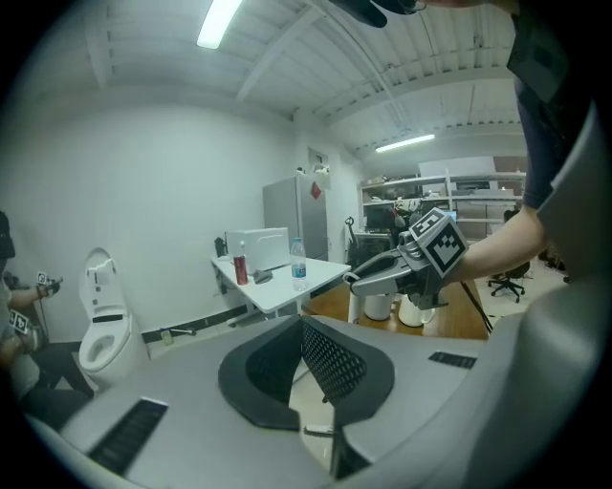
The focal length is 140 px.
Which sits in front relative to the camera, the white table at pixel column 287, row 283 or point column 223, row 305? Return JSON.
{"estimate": "white table at pixel column 287, row 283"}
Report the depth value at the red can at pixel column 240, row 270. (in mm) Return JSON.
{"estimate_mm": 719}
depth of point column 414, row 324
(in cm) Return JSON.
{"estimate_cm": 32.6}
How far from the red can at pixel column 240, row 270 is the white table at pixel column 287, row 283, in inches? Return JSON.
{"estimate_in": 10.1}
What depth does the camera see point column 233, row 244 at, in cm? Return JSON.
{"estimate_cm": 100.6}
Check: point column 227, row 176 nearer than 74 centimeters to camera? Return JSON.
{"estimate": false}
